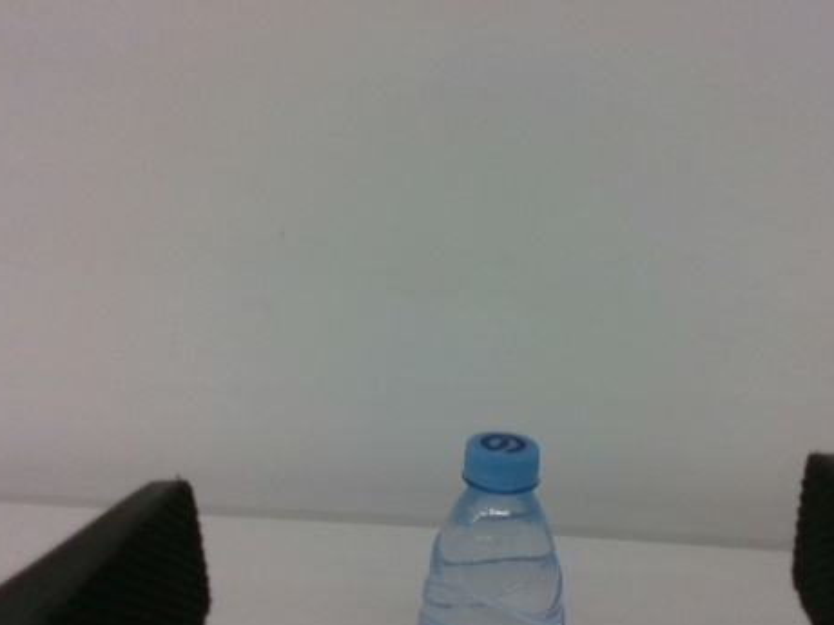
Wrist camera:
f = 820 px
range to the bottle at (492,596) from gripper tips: 9.2 in
